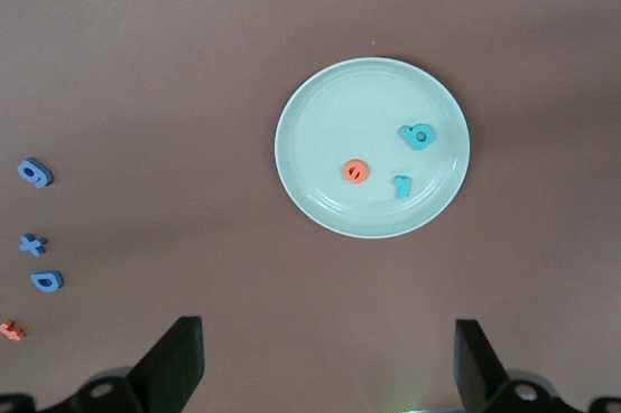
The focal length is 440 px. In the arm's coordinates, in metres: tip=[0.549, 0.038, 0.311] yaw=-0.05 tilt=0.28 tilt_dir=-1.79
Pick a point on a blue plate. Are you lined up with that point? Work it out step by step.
Blue plate: at (348, 114)
Spot straight below the gripper: (361, 116)
Gap right in the picture ~ -0.014 m
Gap up in the picture ~ 0.002 m
Picture right, in the arm's axes = (cos(yaw), sin(yaw)) = (cos(-0.05), sin(-0.05)) = (0.999, -0.050)
Picture up, in the arm's axes = (-sin(yaw), cos(yaw)) = (0.050, 0.999)
Move = gap right * picture right + gap up * picture up = -0.014 * (0.999, -0.050) + 0.002 * (0.050, 0.999) = (-0.014, 0.003) m
Goal = tip + move = (0.549, 0.038) + (-0.014, 0.003) = (0.535, 0.041) m
Length of the move = sqrt((-0.014)**2 + 0.003**2) = 0.014 m
Lined up (within 0.02 m)? 0.014 < 0.02, so yes
